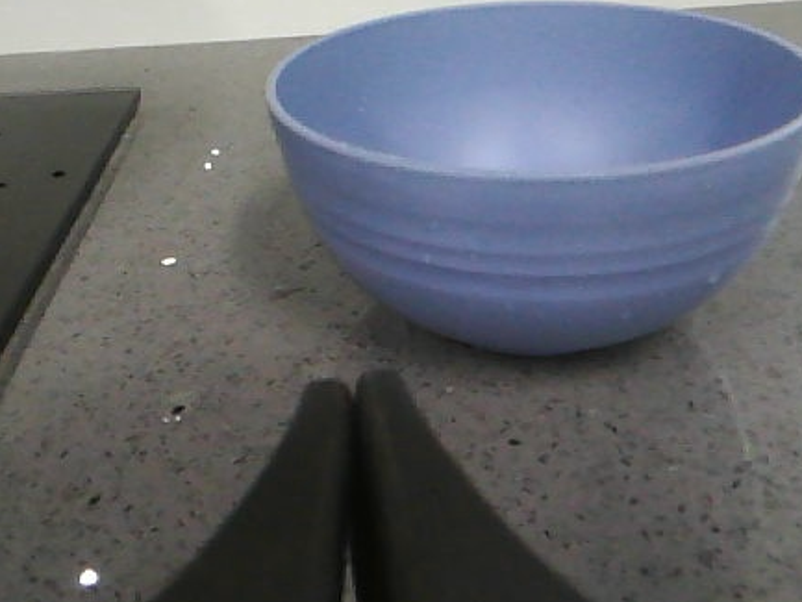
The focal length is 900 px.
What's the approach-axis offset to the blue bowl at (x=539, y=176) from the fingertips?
Approximately 79 mm
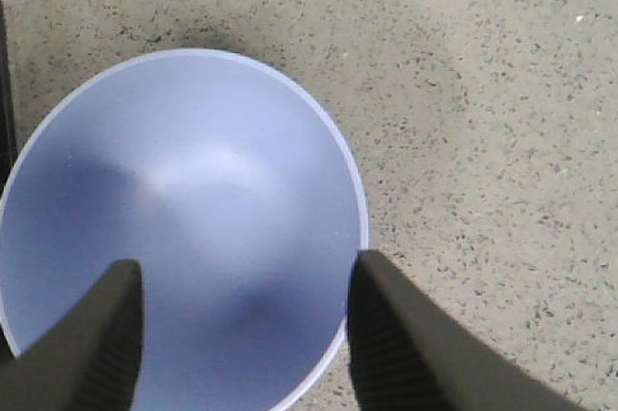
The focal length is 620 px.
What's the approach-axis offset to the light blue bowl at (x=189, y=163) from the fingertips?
Approximately 189 mm
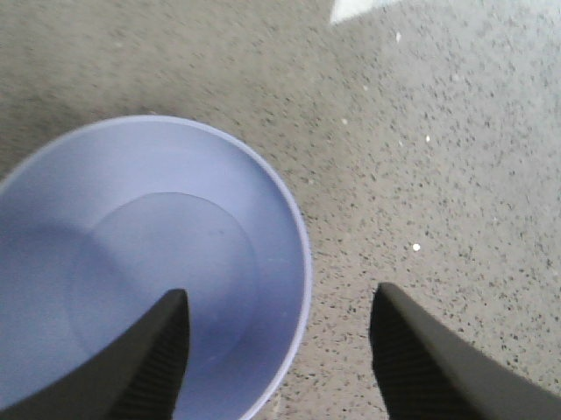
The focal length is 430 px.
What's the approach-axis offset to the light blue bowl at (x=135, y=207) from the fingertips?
Approximately 141 mm
